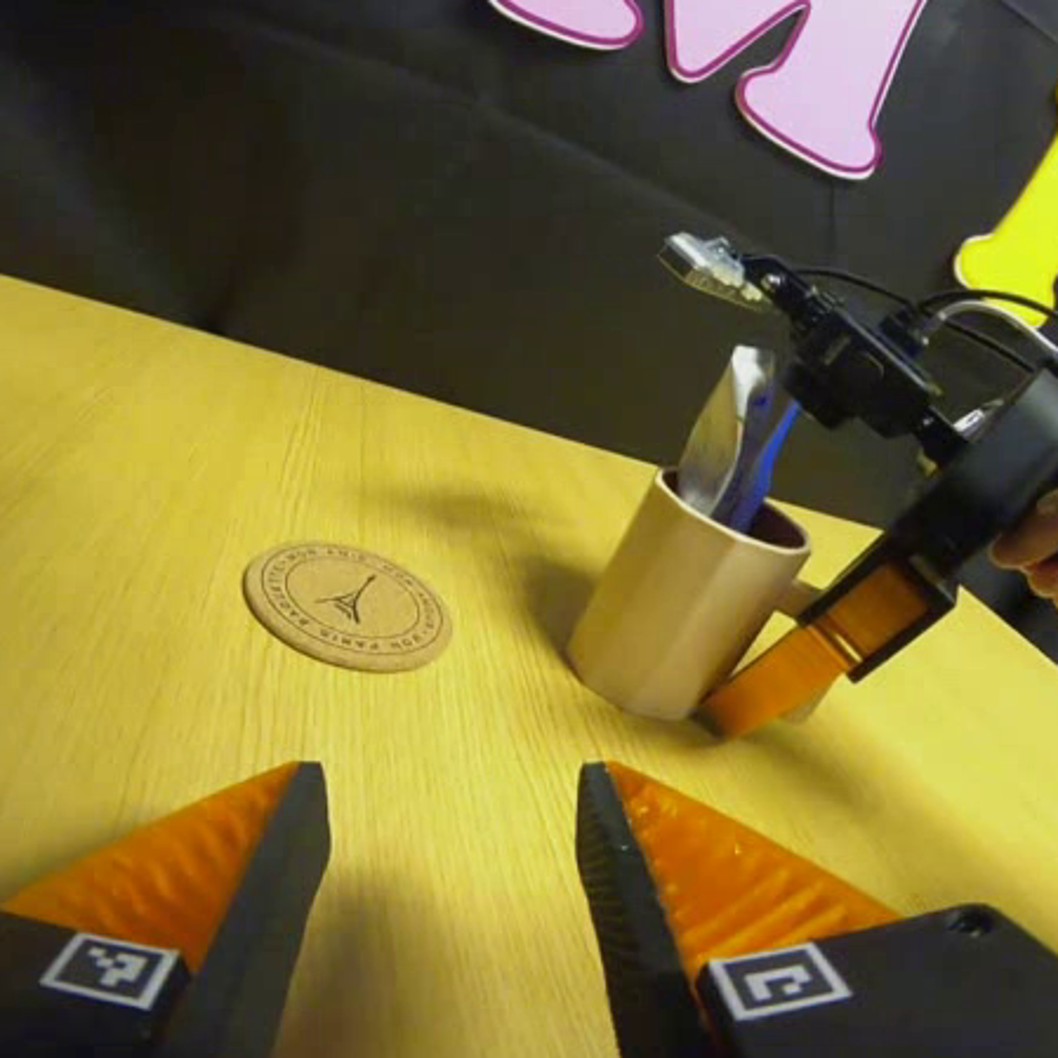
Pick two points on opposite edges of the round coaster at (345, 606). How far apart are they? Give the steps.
Physical size ≈ 8.9 cm
Edges: (244, 584), (451, 631)
Size in the image = √((451 − 244)² + (631 − 584)²) = 212 px
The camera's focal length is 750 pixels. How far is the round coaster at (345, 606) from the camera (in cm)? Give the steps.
Distance = focal length × physical size / size in the image = 750 × 8.9 / 212 = 31.5 cm
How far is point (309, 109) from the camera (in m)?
0.459
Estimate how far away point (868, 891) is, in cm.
21.9
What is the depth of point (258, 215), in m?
0.505
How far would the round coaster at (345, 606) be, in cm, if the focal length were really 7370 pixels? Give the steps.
Distance = focal length × physical size / size in the image = 7370 × 8.9 / 212 = 309.4 cm
